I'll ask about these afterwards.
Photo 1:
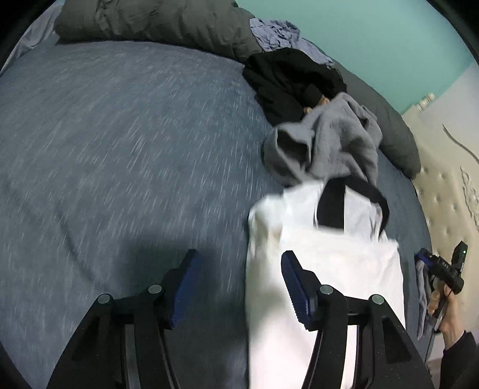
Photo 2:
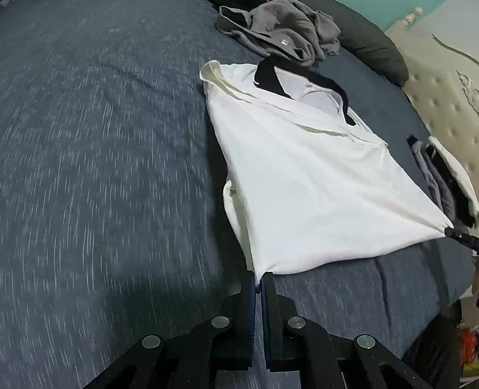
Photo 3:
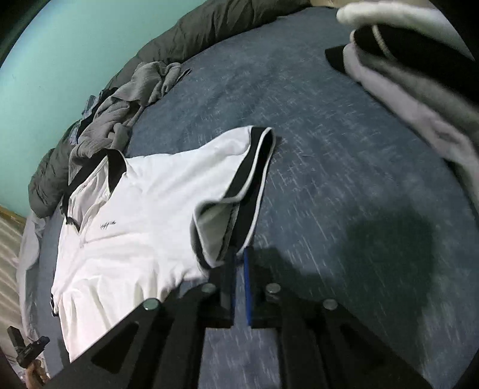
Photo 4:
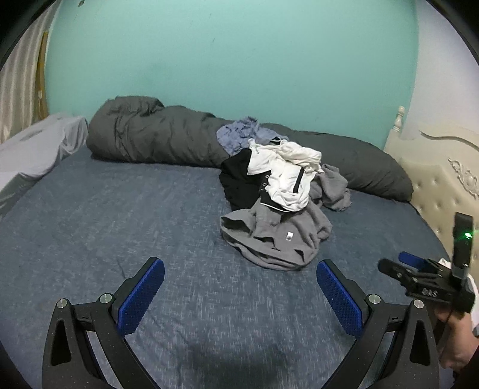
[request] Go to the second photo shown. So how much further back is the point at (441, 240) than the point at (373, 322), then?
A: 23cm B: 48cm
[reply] A
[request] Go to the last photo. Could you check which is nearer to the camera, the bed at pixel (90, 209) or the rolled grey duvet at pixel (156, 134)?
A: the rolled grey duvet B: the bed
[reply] B
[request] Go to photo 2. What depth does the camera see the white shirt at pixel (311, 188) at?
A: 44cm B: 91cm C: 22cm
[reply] C
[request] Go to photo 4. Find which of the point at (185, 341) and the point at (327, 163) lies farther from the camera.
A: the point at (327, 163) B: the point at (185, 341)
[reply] A
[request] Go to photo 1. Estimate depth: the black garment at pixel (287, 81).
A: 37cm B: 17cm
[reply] A
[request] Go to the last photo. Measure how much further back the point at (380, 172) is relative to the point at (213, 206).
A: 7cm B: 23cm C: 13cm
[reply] B
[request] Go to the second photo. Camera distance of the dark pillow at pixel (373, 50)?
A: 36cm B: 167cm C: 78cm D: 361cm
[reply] C
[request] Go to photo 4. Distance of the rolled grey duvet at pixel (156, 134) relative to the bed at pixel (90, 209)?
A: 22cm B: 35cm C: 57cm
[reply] B
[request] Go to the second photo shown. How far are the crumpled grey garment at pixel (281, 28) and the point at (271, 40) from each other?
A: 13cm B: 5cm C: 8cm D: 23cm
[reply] A
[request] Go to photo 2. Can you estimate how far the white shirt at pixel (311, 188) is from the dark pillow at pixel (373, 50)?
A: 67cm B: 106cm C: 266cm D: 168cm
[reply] B
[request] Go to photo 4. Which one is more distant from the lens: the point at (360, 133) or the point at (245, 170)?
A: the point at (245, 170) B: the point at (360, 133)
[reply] B
